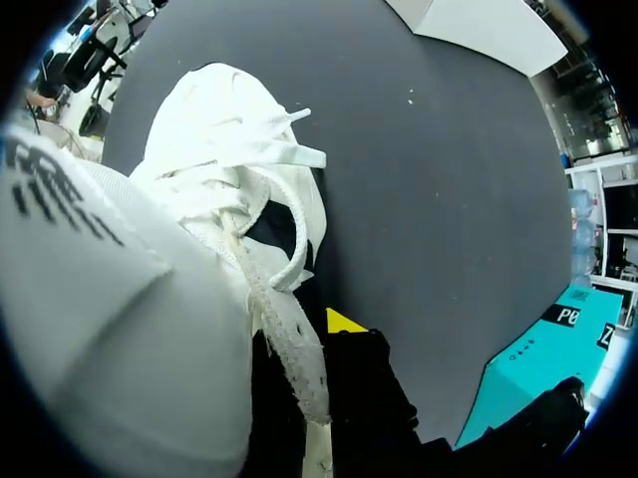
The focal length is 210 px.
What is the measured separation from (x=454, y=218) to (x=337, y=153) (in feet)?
0.359

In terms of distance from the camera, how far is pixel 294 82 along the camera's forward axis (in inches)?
5.69

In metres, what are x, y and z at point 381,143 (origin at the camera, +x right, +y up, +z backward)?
(0.047, 0.070, -0.148)

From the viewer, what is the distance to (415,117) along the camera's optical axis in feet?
0.487

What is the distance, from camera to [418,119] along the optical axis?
0.487ft

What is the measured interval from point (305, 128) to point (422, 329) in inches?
7.42

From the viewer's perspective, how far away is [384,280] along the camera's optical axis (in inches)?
5.92

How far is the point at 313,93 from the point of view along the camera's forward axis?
145 mm

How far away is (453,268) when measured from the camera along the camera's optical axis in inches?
5.99

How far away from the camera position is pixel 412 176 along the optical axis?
0.490ft

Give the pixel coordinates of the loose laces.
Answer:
(284,154)

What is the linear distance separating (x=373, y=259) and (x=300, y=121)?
4.63 inches

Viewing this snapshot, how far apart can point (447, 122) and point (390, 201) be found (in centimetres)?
10.3

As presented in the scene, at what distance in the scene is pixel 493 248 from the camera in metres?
0.154

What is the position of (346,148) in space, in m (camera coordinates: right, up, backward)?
(0.019, 0.064, -0.147)
